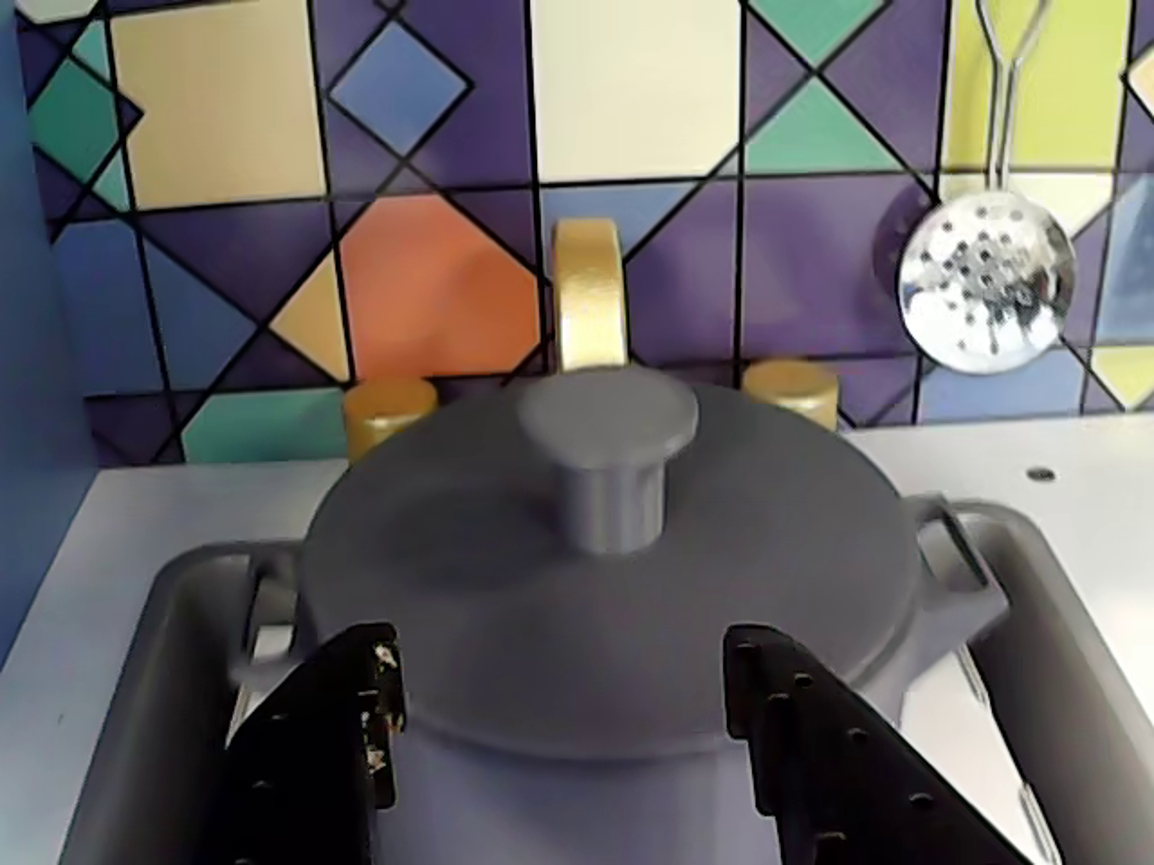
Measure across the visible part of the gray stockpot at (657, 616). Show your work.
True size ≈ 10.5 cm
Opposite edges: (300, 616), (996, 616)
Size in pixels = 996 - 300 = 696 px
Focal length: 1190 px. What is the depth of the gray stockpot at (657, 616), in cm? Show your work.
Depth = focal length · true size / size in pixels = 1190 · 10.5 / 696 = 18.0 cm
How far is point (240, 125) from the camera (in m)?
0.29
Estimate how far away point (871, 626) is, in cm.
15.3
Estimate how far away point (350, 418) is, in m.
0.30
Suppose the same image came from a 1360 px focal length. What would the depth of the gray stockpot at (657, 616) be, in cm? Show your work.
Depth = focal length · true size / size in pixels = 1360 · 10.5 / 696 = 20.5 cm
